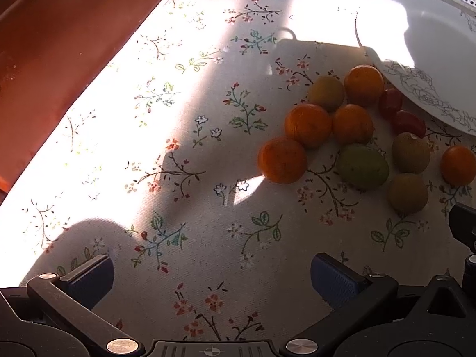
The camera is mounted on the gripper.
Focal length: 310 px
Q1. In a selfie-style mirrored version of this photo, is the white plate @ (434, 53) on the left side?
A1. yes

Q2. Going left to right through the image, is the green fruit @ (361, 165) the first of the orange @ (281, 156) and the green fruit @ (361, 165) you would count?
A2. no

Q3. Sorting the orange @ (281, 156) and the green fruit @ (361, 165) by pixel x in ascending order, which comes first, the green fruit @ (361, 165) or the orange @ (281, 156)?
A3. the orange

